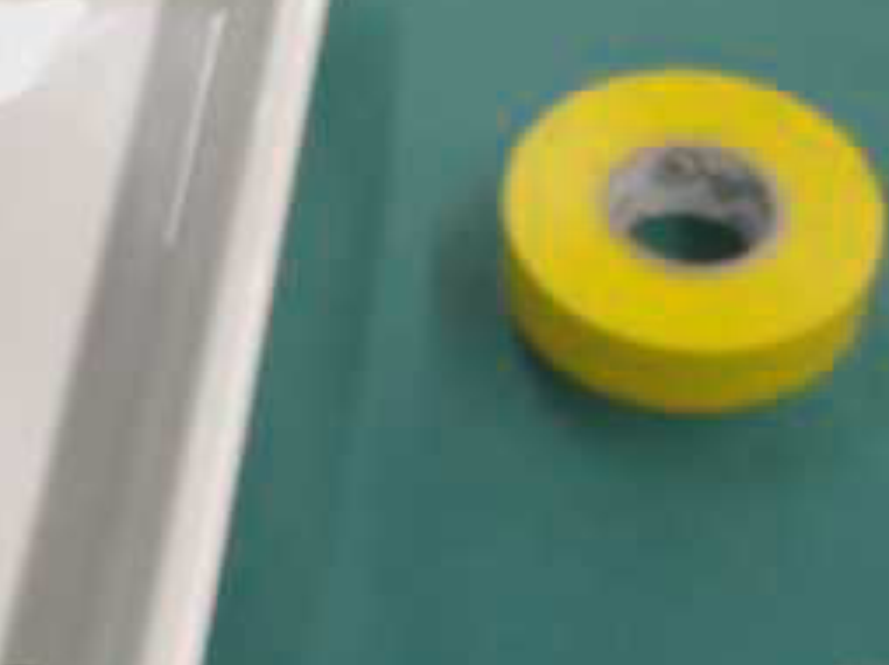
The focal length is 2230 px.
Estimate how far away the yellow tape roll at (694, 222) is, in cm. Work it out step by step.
Actual span: about 7.4 cm
Edges: (505, 241), (883, 241)
Apparent span = 883 - 505 = 378 px
Depth = focal length * actual span / apparent span = 2230 * 7.4 / 378 = 43.7 cm
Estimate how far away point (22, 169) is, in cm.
46.2
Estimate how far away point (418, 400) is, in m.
0.435
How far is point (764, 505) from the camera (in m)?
0.423
